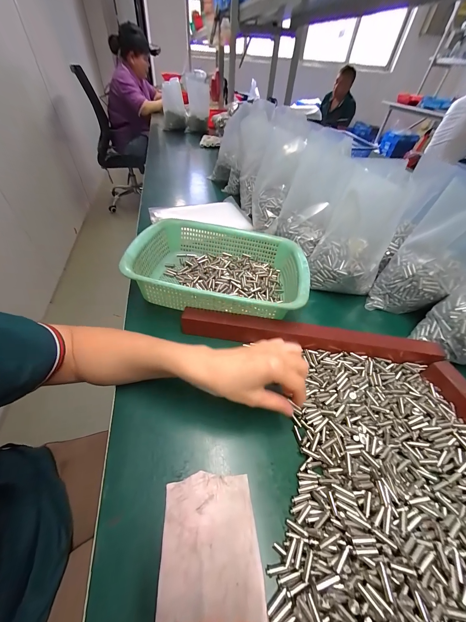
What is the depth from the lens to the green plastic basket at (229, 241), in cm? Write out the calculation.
Edges: (121, 258), (310, 289)
Physical size parallel to the image plane ≈ 35.2 cm
Apparent size = sqrt((310 - 121)^2 + (289 - 258)^2) = 192 px
Focal length ≈ 240 px
Depth = focal length * physical size / apparent size = 240 * 35.2 / 192 = 44.0 cm
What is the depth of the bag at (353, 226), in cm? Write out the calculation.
Edges: (389, 159), (331, 292)
Physical size parallel to the image plane ≈ 26.0 cm
Apparent size = sqrt((389 - 331)^2 + (292 - 159)^2) = 145 px
Depth = focal length * physical size / apparent size = 240 * 26.0 / 145 = 43.0 cm
